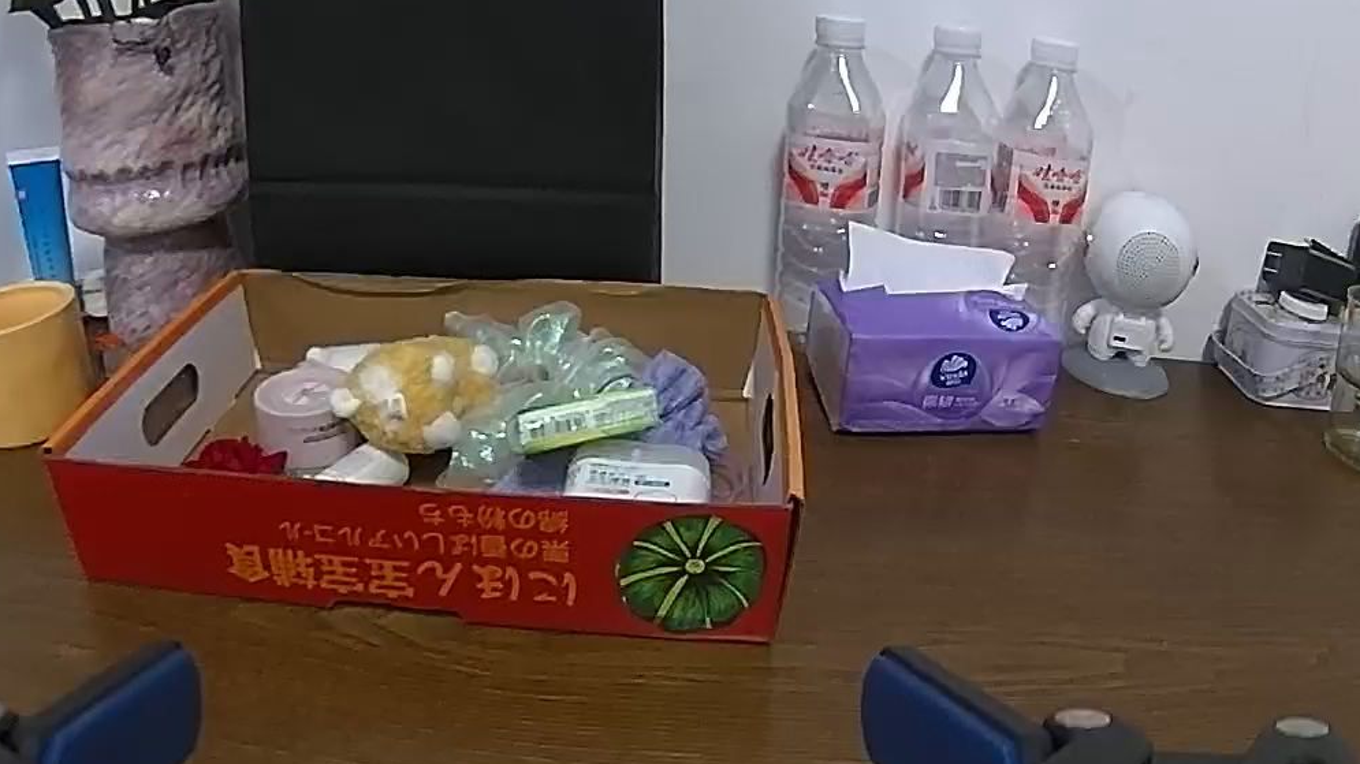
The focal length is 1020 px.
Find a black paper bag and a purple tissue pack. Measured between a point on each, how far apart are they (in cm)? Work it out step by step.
Black paper bag: at (453, 40), depth: about 55.3 cm
Purple tissue pack: at (969, 360), depth: about 54.1 cm
Difference across the image: about 34.5 cm
Depth difference = 55.3 - 54.1 = 1.2 cm
Straight-line distance = sqrt(difference across the image^2 + depth difference^2) = sqrt(34.5^2 + 1.2^2) = 34.5 cm
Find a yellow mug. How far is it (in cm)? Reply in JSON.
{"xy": [12, 347], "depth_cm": 55.0}
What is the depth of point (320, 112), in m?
0.585
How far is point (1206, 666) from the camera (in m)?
0.374
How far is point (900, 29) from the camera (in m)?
0.611
